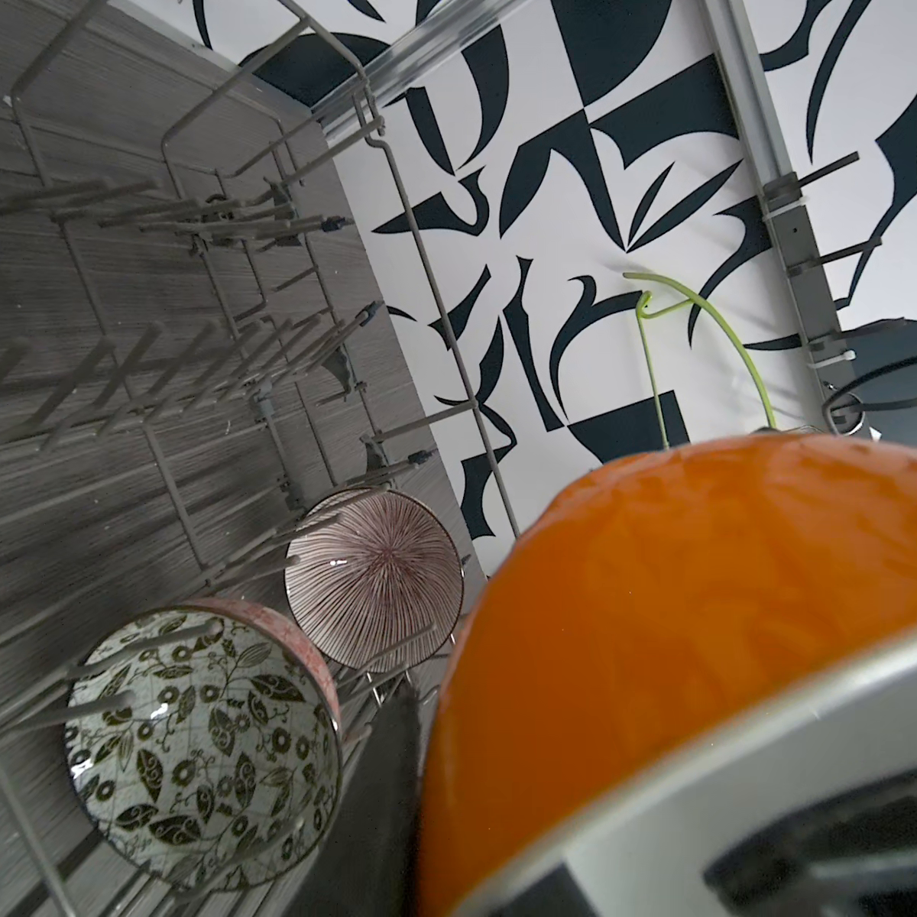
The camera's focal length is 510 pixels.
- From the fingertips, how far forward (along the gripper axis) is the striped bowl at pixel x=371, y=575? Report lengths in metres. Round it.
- 0.22 m
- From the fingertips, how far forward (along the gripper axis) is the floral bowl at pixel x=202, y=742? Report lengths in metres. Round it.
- 0.10 m
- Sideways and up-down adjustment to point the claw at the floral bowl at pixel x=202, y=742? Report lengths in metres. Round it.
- left: 0.11 m; down: 0.15 m
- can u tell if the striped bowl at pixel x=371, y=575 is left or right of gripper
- left
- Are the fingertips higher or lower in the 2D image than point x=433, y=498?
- lower
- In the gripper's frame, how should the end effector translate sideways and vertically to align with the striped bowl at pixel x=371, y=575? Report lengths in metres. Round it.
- left: 0.04 m; down: 0.15 m
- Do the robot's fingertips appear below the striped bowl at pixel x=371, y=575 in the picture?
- yes
